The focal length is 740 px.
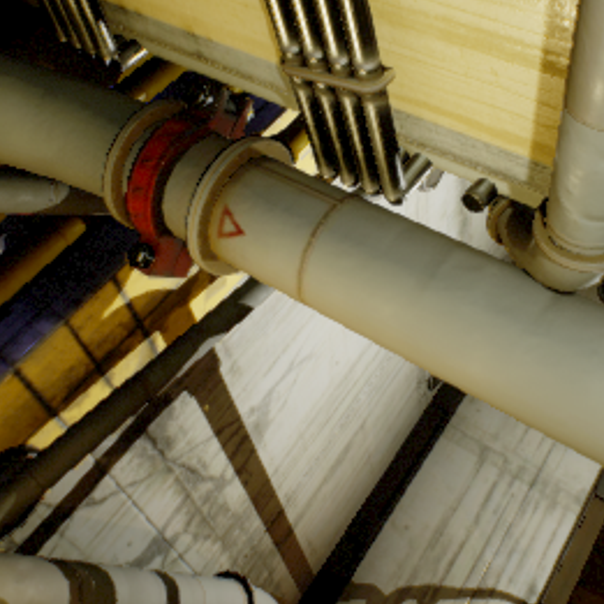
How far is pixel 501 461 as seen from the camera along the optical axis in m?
14.4

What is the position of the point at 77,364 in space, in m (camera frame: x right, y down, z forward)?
(-1.70, 0.44, 5.95)

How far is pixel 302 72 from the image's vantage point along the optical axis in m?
2.58

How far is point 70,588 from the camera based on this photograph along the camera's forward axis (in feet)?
16.8

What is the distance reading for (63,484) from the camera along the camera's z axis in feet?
21.4

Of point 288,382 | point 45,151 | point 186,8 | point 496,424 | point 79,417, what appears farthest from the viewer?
point 496,424

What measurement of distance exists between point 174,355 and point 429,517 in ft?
30.3

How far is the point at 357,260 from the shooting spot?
9.01 feet

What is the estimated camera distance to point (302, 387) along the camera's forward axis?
31.5 feet

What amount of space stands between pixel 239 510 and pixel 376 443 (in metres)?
4.11

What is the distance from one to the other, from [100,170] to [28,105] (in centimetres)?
42

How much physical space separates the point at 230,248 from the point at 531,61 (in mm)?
1470

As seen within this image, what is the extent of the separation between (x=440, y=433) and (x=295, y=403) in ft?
19.8

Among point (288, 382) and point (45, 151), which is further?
point (288, 382)

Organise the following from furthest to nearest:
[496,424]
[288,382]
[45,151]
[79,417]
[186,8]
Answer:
[496,424]
[288,382]
[79,417]
[45,151]
[186,8]

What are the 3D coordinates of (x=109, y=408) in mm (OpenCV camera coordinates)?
(-1428, 762, 5874)

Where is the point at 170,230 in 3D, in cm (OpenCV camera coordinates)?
(-58, -34, 335)

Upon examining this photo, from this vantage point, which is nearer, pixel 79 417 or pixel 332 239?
pixel 332 239

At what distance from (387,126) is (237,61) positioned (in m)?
0.86

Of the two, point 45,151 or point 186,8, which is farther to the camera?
point 45,151

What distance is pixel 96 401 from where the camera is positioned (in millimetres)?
6351

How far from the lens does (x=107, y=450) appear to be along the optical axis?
6796 millimetres

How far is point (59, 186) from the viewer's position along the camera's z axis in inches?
176
